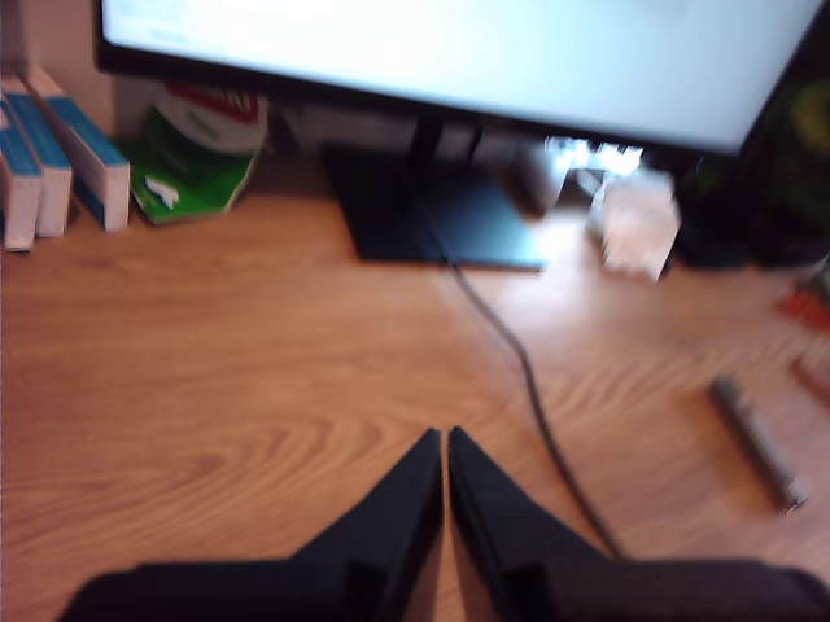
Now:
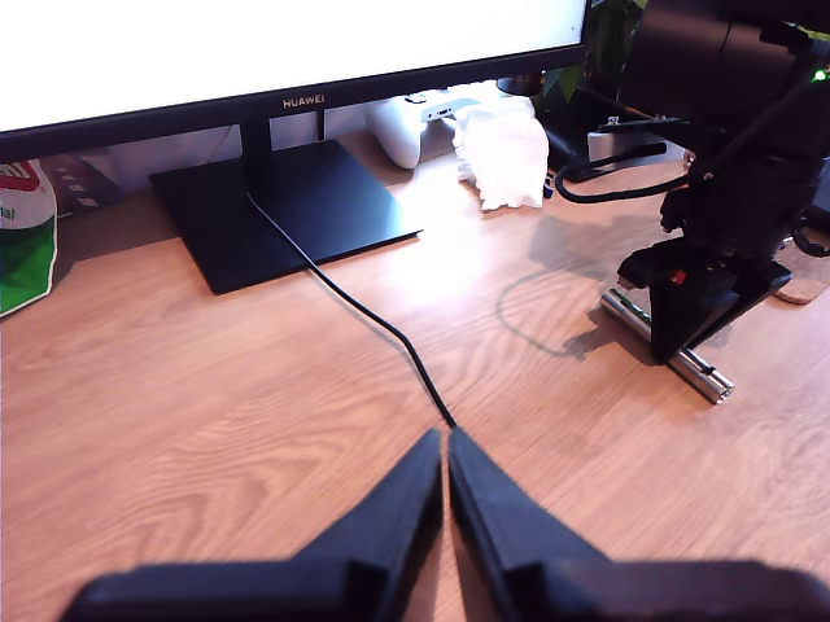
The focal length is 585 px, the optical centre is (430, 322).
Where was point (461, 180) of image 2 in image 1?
[590, 234]
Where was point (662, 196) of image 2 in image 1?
[767, 308]
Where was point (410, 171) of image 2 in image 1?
[543, 211]
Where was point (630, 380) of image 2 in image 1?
[714, 458]
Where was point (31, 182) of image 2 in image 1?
[249, 117]
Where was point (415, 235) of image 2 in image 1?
[538, 266]
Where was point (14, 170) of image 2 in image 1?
[240, 102]
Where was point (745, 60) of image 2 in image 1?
moved
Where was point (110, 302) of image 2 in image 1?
[273, 237]
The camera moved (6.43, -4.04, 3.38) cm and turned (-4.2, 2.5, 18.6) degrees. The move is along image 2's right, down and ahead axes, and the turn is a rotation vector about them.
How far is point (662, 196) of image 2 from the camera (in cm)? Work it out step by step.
Same point in image 1: (767, 308)
Lens distortion: small
With the camera's turn undone = (767, 308) rotated by (4.2, -2.5, -18.6) degrees = (709, 165)
Shift in x = 709 − 662 = 47 px
Pixels from centre = 709 − 430 = 279 px
Depth = (focal length × move right − pixels from centre × move ahead) ÷ shift = (585 × 6.43 − 279 × 3.38) ÷ 47 = (3761.55 − 943.02) ÷ 47 = 2818.53 ÷ 47 = 60.0 cm
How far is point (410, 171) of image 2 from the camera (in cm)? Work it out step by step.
Same point in image 1: (543, 211)
Lens distortion: small
With the camera's turn undone = (543, 211) rotated by (4.2, -2.5, -18.6) degrees = (470, 141)
Shift in x = 470 − 410 = 60 px
Pixels from centre = 470 − 430 = 40 px
Depth = (focal length × move right − pixels from centre × move ahead) ÷ shift = (585 × 6.43 − 40 × 3.38) ÷ 60 = (3761.55 − 135.2) ÷ 60 = 3626.35 ÷ 60 = 60.4 cm
